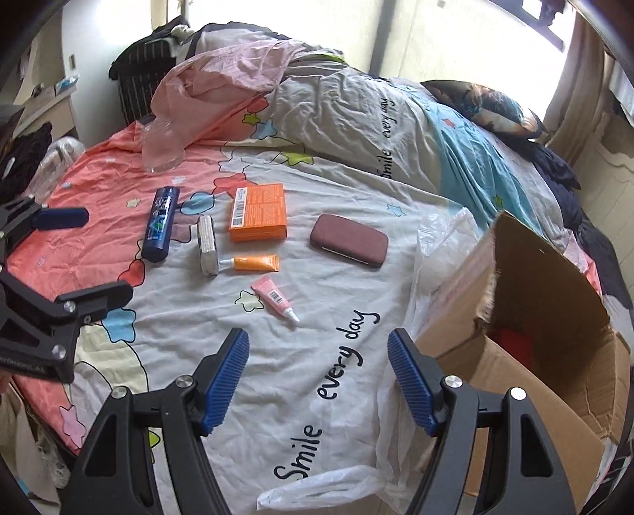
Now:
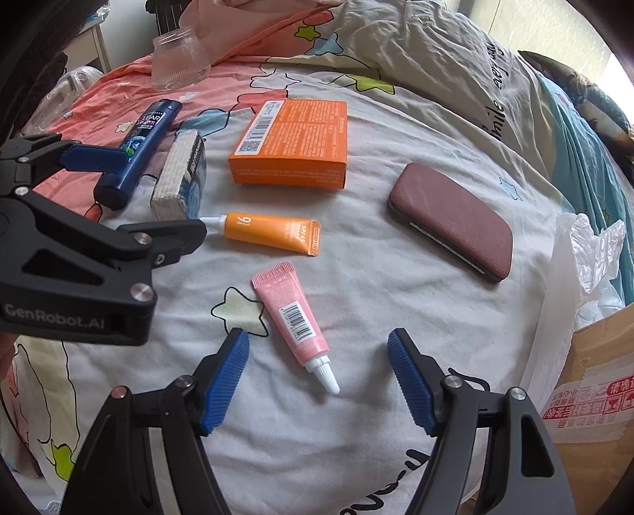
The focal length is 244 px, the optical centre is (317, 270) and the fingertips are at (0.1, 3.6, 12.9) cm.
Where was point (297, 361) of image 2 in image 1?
[279, 314]
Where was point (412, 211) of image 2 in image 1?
[322, 241]
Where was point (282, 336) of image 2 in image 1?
[270, 305]
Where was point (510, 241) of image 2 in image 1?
[386, 243]
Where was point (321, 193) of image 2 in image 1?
[277, 241]
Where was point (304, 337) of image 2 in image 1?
[280, 301]
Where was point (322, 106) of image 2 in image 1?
[269, 190]
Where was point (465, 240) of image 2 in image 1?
[353, 249]
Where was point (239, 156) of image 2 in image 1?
[233, 228]
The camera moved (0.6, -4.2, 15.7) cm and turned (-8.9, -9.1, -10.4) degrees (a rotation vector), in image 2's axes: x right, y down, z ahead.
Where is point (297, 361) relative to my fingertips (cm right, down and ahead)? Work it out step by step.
Same point in image 1: (279, 314)
Lens distortion: small
Corrected for the turn = (279, 314) rotated by (8.9, 9.1, 10.4) degrees = (314, 272)
Disparity in y = 272 - 361 = -89 px
Pixels from centre = 272 - 270 = 2 px
Depth = (focal length · move down - pixels from centre · move ahead) / disparity = (244 · (-4.2) - 2 · 15.7) / (-89) = (-1024.8 - 31.4) / (-89) = -1056.2 / (-89) = 11.9 cm
Right of the camera ≈ -1.0 cm
Down from the camera ≈ 4.6 cm
Offset = (right, down, depth) - fingertips = (-1.0, 4.6, 11.9) - (0.1, 3.6, 12.9) = (-1.1, 1.0, -1.0) cm
Between the fingers? yes
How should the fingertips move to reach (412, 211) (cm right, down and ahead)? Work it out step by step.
Same point in image 1: (322, 241)
Lens distortion: too large to triangulate
Depth by eye ≈ 14.4 cm
Right of the camera ≈ 6.0 cm
Down from the camera ≈ -3.8 cm
Offset = (right, down, depth) - fingertips = (6.0, -3.8, 14.4) - (0.1, 3.6, 12.9) = (5.9, -7.4, 1.5) cm
Between the fingers? no
